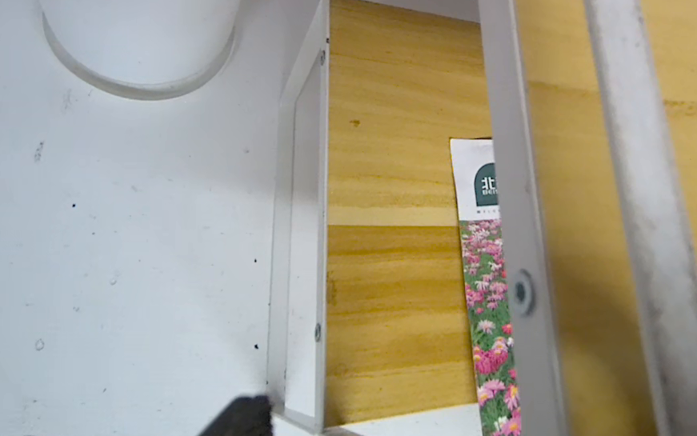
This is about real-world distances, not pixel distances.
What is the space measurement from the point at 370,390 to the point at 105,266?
215 mm

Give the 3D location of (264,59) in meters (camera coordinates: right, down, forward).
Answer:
(-0.065, -0.122, 0.447)

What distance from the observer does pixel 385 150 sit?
10.96 inches

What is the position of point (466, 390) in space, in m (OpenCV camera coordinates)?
(0.058, 0.075, 0.267)

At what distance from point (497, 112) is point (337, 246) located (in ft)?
0.533

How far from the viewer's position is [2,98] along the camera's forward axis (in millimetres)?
398

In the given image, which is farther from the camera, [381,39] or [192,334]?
[192,334]

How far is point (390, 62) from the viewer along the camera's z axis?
0.289m

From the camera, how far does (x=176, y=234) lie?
1.341 feet

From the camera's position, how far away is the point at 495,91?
0.108 metres

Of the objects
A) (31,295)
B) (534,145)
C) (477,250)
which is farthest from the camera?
(31,295)

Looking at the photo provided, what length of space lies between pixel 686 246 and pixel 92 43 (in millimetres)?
350

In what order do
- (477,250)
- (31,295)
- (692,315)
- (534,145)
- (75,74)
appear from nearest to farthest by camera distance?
1. (692,315)
2. (534,145)
3. (477,250)
4. (31,295)
5. (75,74)

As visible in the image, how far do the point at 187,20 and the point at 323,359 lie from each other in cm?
19.3

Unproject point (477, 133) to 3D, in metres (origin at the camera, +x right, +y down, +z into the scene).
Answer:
(0.073, -0.045, 0.294)

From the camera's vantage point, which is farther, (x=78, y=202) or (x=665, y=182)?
(x=78, y=202)

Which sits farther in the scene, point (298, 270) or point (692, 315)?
point (298, 270)

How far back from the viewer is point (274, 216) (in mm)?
427

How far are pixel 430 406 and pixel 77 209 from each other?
0.261 metres

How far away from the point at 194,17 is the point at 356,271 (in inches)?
6.65

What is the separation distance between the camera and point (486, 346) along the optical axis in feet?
0.890

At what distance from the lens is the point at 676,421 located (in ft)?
0.228

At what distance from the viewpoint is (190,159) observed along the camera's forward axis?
0.419 metres
